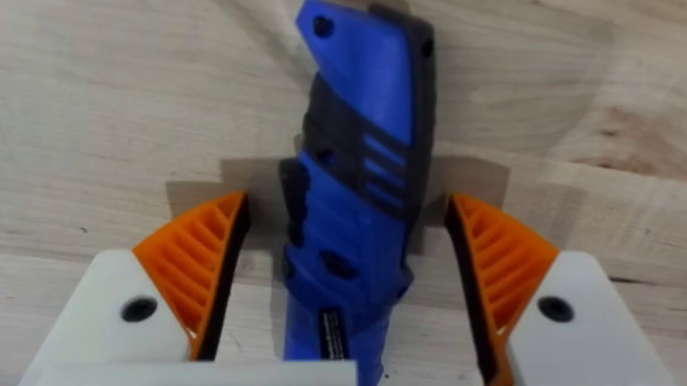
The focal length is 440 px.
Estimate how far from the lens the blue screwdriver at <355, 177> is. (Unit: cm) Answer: 15.7 cm.
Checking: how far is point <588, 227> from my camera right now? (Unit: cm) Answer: 22.1 cm.
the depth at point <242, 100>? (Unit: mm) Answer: 182 mm.
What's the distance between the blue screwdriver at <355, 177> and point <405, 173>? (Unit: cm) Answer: 2.5 cm.
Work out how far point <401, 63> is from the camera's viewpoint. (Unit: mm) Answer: 143 mm.
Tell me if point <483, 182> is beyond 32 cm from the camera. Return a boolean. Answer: False
